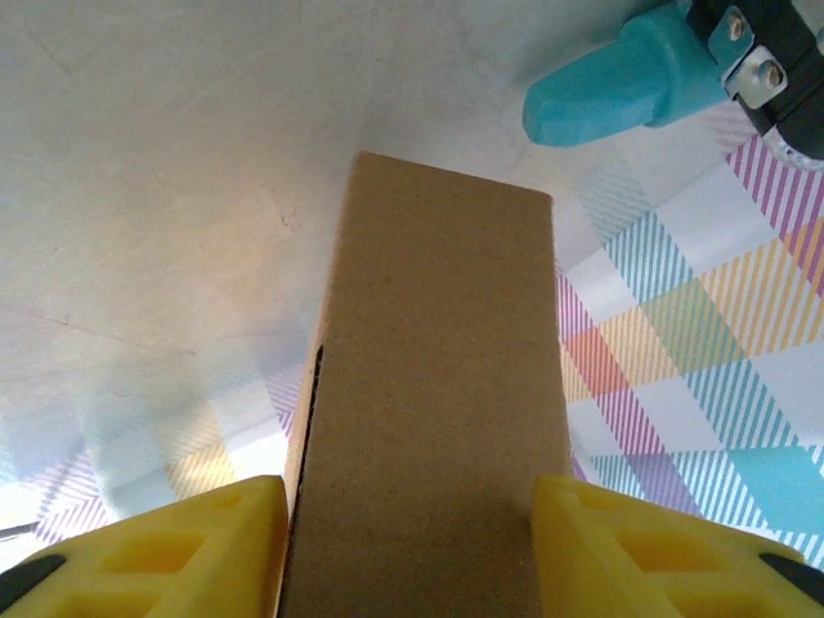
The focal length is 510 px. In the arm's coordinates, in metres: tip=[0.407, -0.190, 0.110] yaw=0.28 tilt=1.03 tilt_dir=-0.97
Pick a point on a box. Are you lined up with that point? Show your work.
Box: at (433, 415)
Going straight down, the gripper lands at: (409, 501)
Gap right in the image ≈ 0.012 m
Gap up in the image ≈ -0.006 m, after correcting for the viewing angle (in raw pixels, the point is above the landing spot)
Image right, in the arm's axes = (cos(yaw), sin(yaw)) = (cos(0.28), sin(0.28)) = (0.961, 0.276)
Image up, in the arm's axes = (-sin(yaw), cos(yaw)) = (-0.276, 0.961)
Move = gap right × image right + gap up × image up = 0.012 × (0.961, 0.276) + (-0.006) × (-0.276, 0.961) = (0.013, -0.002) m
Target = tip + move = (0.407, -0.190) + (0.013, -0.002) = (0.420, -0.192) m
Length of the move = √(0.013² + (-0.002)²) = 0.013 m
Lined up (within 0.02 m)? 0.013 < 0.02, so yes
